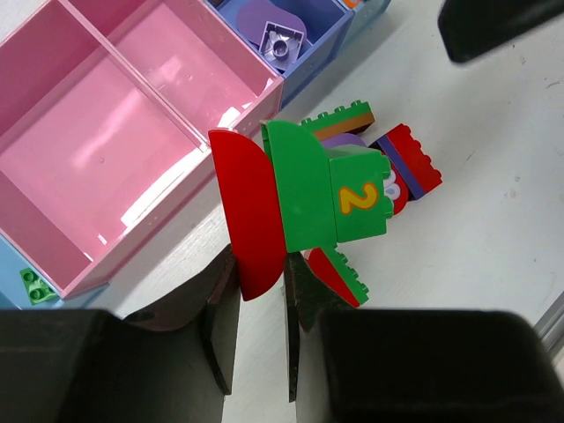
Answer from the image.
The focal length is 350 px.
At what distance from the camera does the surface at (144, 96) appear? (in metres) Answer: 0.320m, roughly.
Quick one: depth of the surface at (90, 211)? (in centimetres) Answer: 31.4cm or so.
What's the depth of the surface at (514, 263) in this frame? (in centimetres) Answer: I'd estimate 33.3cm.
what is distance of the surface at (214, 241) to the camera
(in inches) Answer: That's 12.7in.
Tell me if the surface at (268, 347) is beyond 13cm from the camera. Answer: yes
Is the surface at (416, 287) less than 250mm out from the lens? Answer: no
